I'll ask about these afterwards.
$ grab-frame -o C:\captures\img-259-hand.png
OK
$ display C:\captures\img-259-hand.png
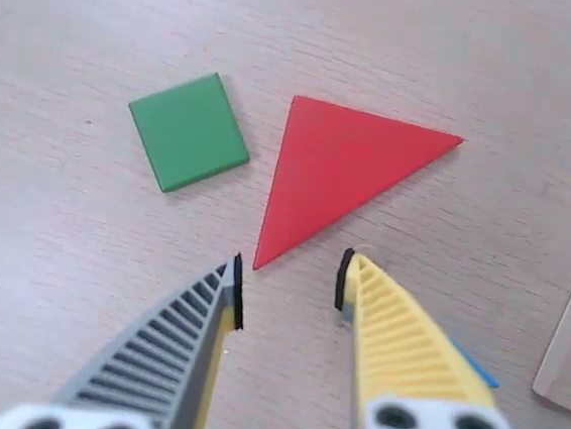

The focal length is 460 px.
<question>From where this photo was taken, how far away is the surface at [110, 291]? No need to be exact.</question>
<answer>0.18 m</answer>
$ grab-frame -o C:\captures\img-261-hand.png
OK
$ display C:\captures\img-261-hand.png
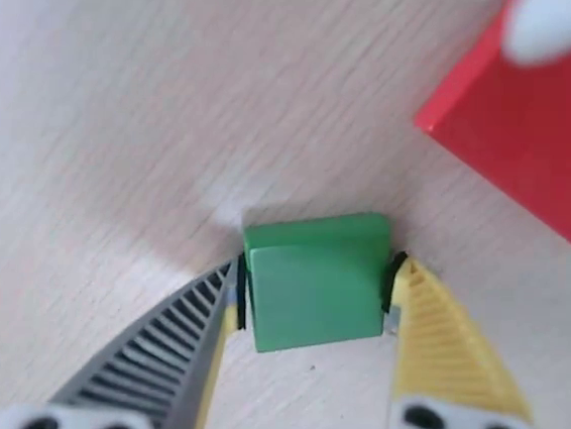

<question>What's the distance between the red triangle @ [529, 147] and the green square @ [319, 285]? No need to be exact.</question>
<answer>0.06 m</answer>
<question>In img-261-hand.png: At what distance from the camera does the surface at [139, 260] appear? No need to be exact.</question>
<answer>0.13 m</answer>
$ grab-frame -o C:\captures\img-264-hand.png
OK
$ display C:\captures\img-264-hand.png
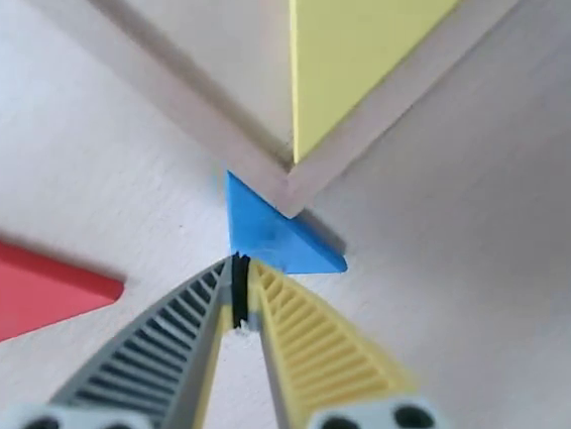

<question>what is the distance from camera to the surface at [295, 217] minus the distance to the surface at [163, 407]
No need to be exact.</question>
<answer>0.06 m</answer>
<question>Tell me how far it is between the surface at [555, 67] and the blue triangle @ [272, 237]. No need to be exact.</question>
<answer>0.09 m</answer>
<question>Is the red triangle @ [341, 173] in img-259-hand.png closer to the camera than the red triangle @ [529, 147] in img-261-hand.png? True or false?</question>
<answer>false</answer>
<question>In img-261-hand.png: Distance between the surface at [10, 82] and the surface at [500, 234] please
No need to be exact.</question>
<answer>0.15 m</answer>
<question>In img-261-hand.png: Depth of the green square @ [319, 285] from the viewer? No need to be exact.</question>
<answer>0.13 m</answer>
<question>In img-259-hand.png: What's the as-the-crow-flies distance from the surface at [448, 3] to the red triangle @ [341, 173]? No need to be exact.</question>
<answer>0.08 m</answer>
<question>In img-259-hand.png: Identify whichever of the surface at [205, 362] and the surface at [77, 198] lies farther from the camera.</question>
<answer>the surface at [77, 198]</answer>
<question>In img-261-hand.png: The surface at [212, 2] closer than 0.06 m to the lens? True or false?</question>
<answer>false</answer>
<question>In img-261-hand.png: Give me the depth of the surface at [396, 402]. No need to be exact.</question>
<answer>0.08 m</answer>
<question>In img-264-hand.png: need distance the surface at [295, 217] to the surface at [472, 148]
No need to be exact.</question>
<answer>0.05 m</answer>
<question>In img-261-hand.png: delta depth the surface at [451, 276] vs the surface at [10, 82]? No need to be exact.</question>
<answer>0.05 m</answer>
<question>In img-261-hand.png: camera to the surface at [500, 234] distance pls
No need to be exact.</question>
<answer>0.15 m</answer>
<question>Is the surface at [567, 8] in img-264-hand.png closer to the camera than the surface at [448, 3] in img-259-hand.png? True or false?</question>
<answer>true</answer>
